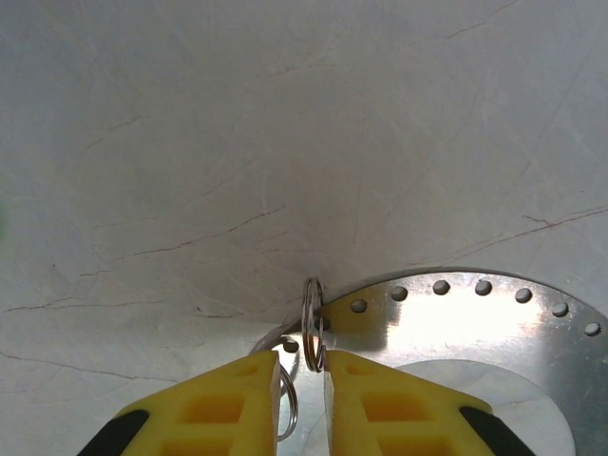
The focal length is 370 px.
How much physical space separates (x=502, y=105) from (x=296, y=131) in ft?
0.165

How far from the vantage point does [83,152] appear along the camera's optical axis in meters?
0.097

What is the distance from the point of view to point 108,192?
0.327 ft

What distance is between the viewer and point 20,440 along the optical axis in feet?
0.401

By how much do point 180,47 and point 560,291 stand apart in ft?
0.386

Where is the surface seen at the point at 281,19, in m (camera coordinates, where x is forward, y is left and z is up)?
(0.087, 0.004, 0.049)

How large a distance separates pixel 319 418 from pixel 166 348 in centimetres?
5.1

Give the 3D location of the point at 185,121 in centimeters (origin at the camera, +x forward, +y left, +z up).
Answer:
(9.4, 2.9, 2.7)

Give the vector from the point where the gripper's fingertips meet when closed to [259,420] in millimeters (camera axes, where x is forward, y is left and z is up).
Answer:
(-32, 7, 4)

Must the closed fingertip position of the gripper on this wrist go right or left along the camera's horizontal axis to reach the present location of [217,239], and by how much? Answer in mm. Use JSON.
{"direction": "left", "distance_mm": 23}

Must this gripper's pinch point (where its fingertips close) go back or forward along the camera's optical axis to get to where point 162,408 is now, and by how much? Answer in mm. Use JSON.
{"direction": "back", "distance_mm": 29}

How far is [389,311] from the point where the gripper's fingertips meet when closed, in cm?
2.9

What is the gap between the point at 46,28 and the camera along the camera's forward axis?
0.090 m

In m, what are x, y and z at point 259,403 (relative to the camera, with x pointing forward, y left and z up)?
(0.066, 0.007, -0.031)

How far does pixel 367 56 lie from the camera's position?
88mm

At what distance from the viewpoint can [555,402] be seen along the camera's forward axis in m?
0.109

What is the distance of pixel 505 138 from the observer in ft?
0.300

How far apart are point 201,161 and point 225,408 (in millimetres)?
59

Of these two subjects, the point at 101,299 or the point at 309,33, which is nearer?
the point at 309,33

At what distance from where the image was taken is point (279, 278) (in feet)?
0.340

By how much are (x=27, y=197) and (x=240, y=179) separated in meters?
0.060

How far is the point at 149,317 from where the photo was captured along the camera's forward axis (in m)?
0.109
